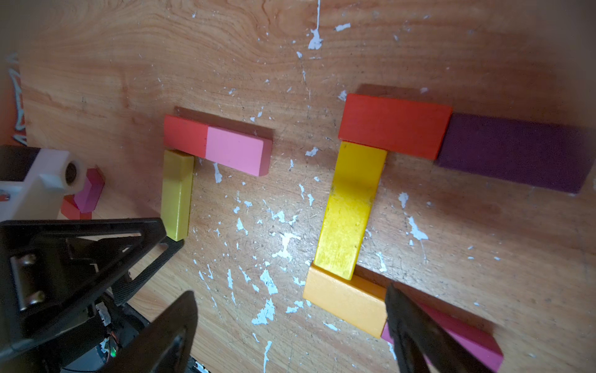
Report the point-to-point distance between the surface at (476, 16) and the surface at (502, 259).
=> around 13 centimetres
what is distance of the surface at (353, 65) to the camera
=> around 15 centimetres
Can you tell how much farther the camera is from the surface at (149, 195) than from the surface at (160, 62)?
=> around 4 centimetres
how far away is the surface at (502, 259) from the camera in this shot
=> around 13 centimetres
Please identify which of the surface at (247, 116) and the surface at (350, 117) is nearest the camera.
=> the surface at (350, 117)
